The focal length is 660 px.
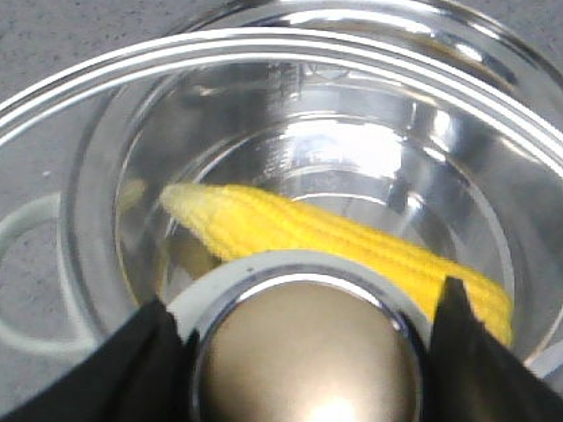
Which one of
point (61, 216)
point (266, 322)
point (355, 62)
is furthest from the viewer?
point (61, 216)

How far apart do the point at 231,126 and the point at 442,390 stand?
0.854 ft

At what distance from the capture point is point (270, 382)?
108mm

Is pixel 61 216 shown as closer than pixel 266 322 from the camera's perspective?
No

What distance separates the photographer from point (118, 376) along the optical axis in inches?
3.52

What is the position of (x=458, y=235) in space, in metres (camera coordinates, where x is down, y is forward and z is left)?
(0.013, 0.361, -0.098)

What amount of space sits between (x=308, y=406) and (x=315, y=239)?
0.660ft

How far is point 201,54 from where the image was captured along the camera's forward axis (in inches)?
7.23

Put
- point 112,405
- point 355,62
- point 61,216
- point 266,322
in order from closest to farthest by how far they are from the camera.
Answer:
1. point 112,405
2. point 266,322
3. point 355,62
4. point 61,216

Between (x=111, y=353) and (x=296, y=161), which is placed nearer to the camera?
(x=111, y=353)

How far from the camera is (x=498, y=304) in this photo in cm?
30.3

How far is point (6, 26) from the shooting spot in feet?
1.687

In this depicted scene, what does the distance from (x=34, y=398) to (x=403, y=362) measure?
5.7cm

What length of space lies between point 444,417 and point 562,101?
243mm

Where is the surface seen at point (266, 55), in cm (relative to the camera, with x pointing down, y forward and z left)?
(-4.4, 18.6, 0.4)

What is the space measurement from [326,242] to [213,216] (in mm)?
59

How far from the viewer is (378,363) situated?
0.360 ft

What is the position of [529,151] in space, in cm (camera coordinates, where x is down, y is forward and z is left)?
(-1.7, 18.2, -6.9)

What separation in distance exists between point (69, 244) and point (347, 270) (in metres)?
0.175

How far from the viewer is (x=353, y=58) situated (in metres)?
0.183

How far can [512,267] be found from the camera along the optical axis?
0.328m

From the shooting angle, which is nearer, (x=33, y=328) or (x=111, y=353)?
(x=111, y=353)

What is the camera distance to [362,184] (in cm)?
38.2
